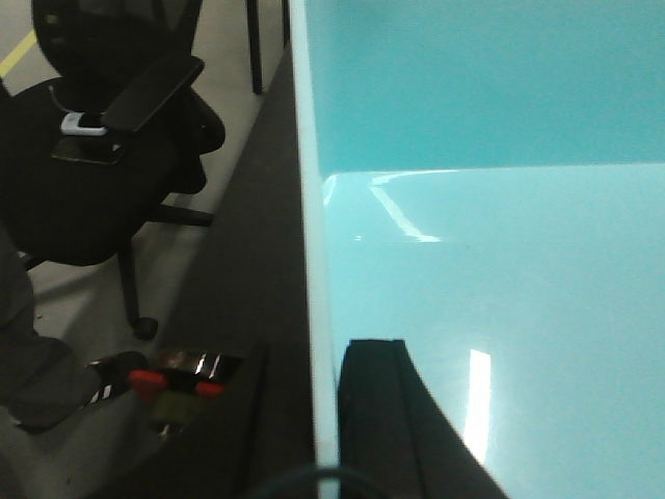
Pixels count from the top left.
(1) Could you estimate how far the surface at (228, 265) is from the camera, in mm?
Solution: Roughly 536 millimeters
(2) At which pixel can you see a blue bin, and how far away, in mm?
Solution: (500, 208), 227 millimeters
